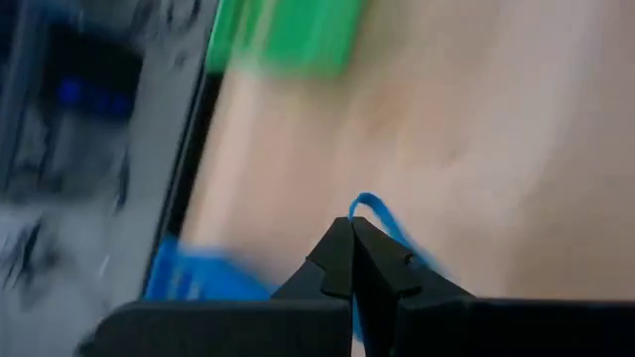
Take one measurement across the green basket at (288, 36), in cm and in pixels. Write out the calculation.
Actual size: about 11.8 cm
Edge pixels: (210, 37), (353, 37)
Size in the image = 353 - 210 = 143 px
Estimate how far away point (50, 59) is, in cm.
207.6
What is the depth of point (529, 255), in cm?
18.3
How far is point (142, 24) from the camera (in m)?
2.210
